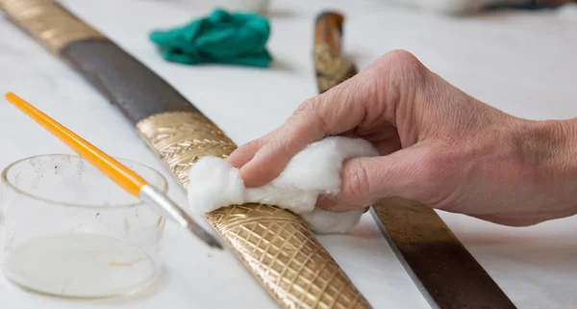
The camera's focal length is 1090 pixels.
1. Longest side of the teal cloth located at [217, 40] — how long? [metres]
My estimate is 0.094 metres.
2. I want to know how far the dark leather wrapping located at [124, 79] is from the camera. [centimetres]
Its depth is about 71.4 centimetres.
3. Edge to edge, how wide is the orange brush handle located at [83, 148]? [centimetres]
About 0.7 centimetres, judging by the image.
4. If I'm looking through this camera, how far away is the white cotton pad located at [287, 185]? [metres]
I'd estimate 0.533 metres.
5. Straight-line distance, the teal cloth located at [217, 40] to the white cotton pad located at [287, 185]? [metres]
I get 0.345 metres.
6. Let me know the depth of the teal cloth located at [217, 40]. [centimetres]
Around 85.8 centimetres.
